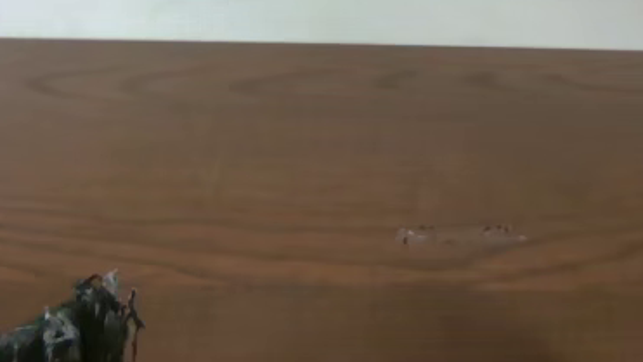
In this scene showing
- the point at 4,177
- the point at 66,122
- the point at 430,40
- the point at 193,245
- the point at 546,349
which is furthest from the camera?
the point at 430,40

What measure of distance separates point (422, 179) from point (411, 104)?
111 millimetres

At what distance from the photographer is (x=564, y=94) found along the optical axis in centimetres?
50.0

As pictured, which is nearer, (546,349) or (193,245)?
(546,349)

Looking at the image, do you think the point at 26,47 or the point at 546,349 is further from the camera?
the point at 26,47

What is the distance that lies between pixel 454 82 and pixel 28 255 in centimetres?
37.1

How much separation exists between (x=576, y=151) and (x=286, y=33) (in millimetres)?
332

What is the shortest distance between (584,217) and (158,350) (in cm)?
27.0

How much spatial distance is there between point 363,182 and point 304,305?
0.117 meters

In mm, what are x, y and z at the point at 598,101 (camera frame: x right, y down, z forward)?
(255, -72, 486)

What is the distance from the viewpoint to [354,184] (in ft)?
1.326

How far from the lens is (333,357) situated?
290 mm

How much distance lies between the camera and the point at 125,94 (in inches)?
20.89

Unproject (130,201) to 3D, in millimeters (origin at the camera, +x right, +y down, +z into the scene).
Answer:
(-127, 13, 401)

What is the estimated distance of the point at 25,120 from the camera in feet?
1.635

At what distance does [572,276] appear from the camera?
12.64 inches

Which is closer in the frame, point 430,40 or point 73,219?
point 73,219

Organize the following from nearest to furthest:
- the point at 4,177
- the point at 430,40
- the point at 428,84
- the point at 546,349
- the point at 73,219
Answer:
1. the point at 546,349
2. the point at 73,219
3. the point at 4,177
4. the point at 428,84
5. the point at 430,40

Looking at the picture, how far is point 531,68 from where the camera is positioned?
1.797 ft

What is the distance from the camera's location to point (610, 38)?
0.570 metres

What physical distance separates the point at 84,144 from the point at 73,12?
23.6 cm

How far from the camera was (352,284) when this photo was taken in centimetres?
32.8

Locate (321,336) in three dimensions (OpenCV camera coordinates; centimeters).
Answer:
(0.1, 8.0, 30.1)
